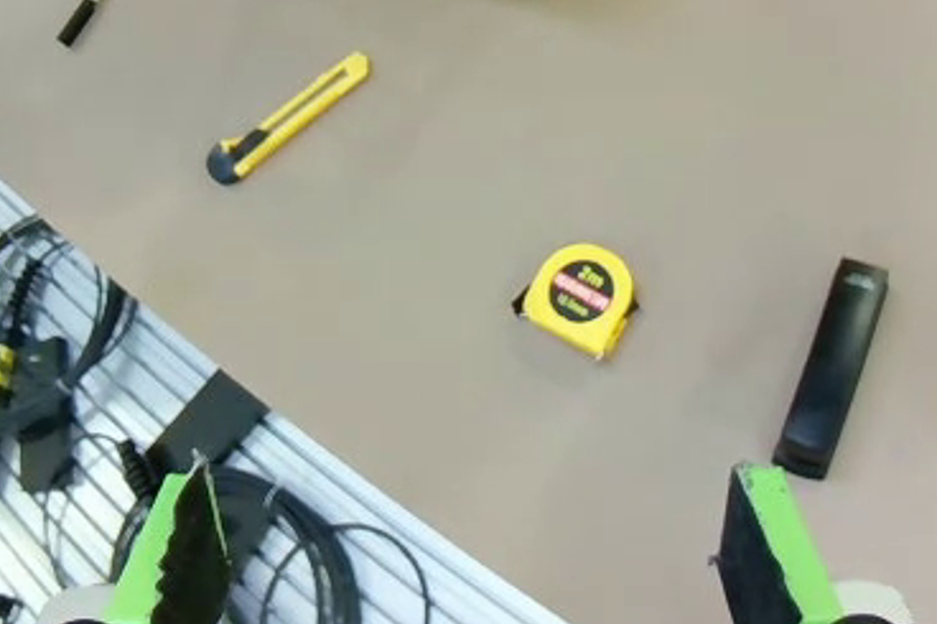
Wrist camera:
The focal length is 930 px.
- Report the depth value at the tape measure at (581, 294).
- approx. 21.1 in
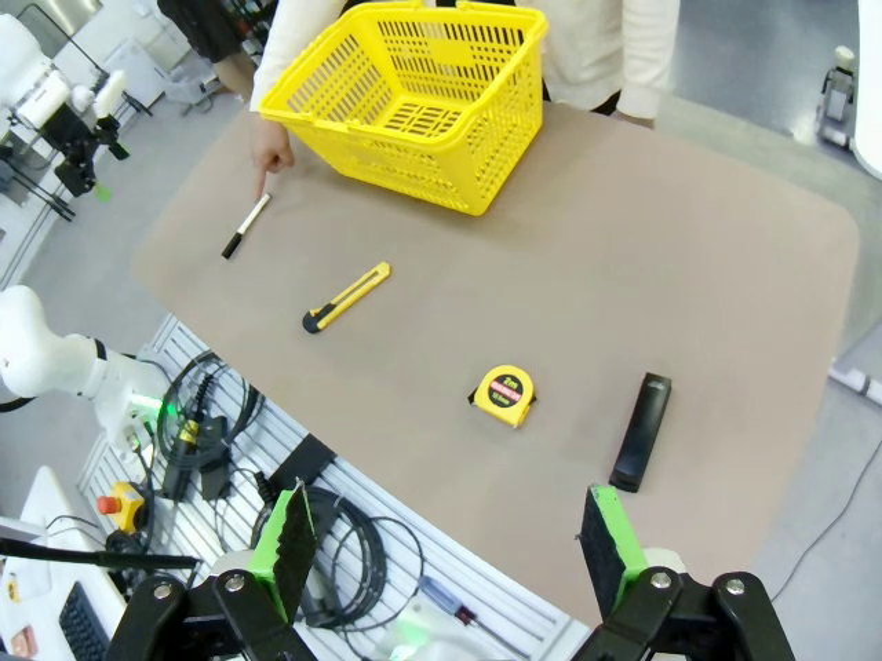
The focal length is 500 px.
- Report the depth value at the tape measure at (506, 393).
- approx. 21.0 in
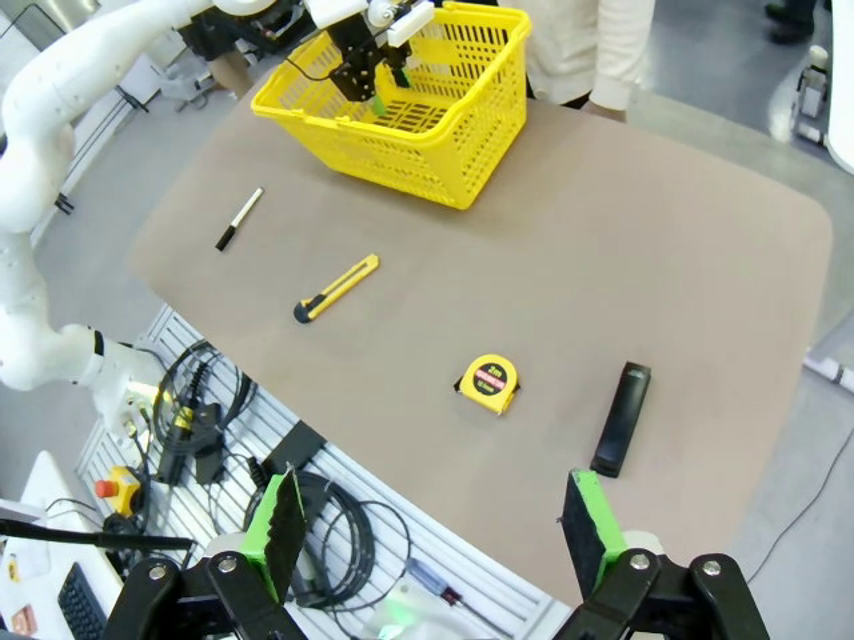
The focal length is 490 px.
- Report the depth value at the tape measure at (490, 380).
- approx. 21.1 in
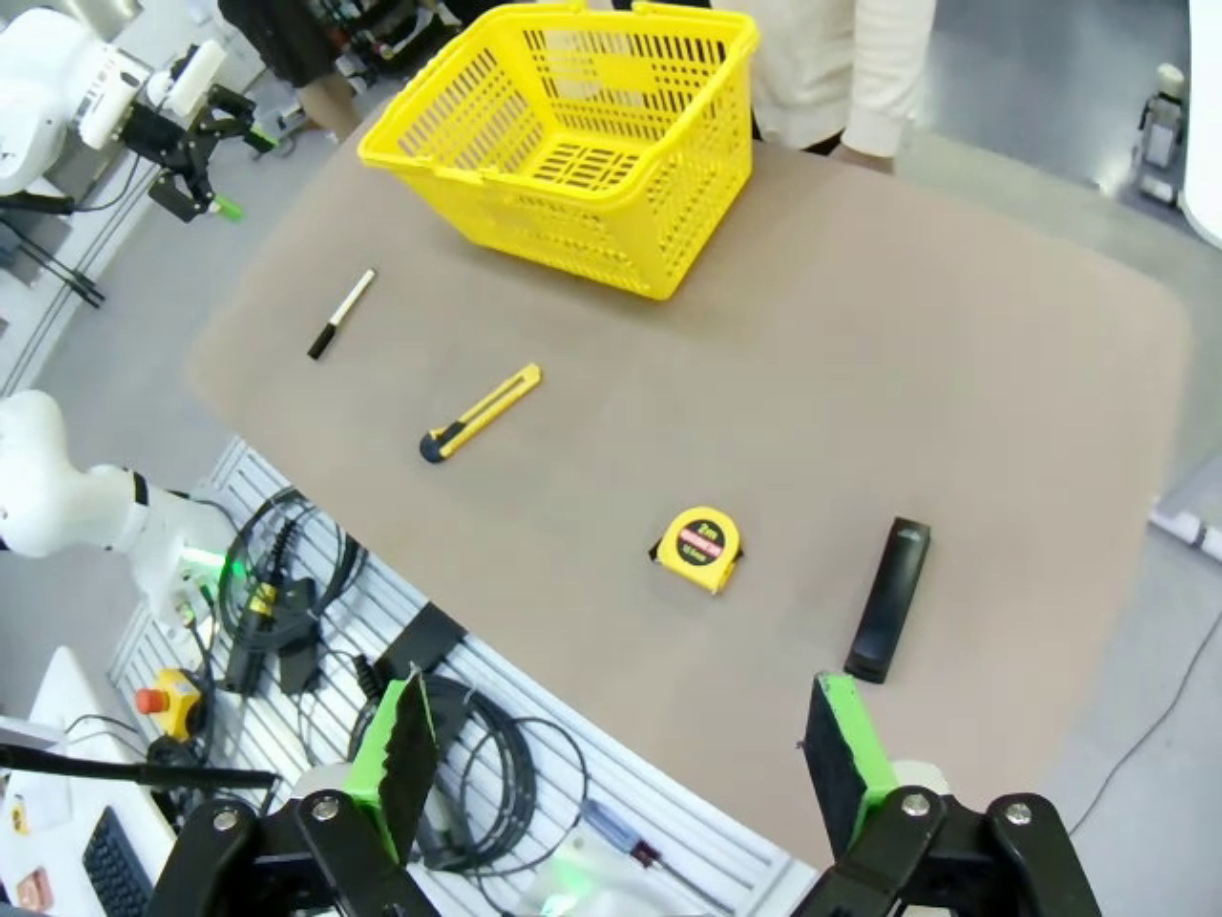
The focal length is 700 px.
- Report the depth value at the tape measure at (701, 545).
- approx. 21.1 in
